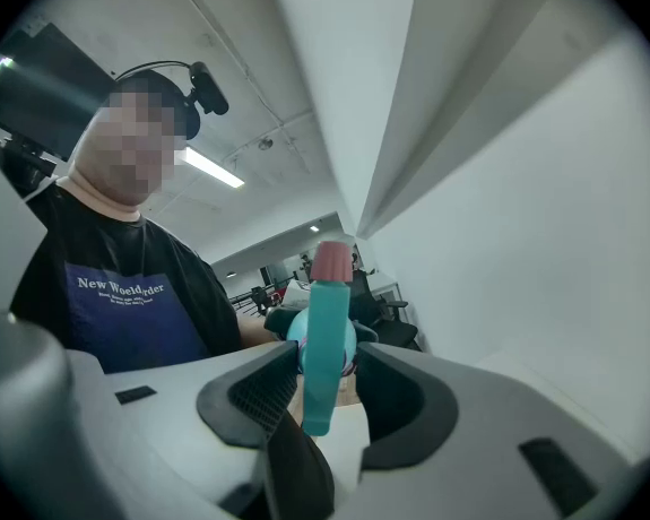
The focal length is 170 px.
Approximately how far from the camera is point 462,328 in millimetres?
585

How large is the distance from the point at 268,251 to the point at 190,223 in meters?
2.62

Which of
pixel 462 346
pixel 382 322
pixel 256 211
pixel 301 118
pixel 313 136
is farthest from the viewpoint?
pixel 256 211

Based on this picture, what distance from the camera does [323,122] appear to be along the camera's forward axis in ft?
4.45

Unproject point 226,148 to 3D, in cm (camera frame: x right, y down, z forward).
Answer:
(-146.4, -165.4, 205.5)

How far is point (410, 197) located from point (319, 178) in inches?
122.10

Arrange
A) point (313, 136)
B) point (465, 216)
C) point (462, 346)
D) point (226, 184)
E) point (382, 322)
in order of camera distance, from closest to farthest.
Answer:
point (465, 216), point (462, 346), point (382, 322), point (313, 136), point (226, 184)

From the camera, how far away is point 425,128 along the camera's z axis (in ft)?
1.26

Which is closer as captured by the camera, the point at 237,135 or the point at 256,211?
the point at 237,135

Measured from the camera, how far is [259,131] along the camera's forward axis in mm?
2056

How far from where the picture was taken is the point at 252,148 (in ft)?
7.66

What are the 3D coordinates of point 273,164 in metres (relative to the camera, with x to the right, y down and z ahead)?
(-1.012, -1.857, 2.975)

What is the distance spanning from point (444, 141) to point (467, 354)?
0.84 metres

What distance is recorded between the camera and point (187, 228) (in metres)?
3.92

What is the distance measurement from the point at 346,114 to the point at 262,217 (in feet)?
11.52

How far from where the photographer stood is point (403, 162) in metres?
0.59

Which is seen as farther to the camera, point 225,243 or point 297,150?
point 225,243

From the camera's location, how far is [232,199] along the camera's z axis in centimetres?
369.5

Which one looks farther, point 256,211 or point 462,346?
point 256,211

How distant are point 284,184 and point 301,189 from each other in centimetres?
43.0

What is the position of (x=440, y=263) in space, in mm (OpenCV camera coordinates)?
(510, 18, 668)

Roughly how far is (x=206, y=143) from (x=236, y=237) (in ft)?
8.11

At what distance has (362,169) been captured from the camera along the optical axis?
30.11 inches
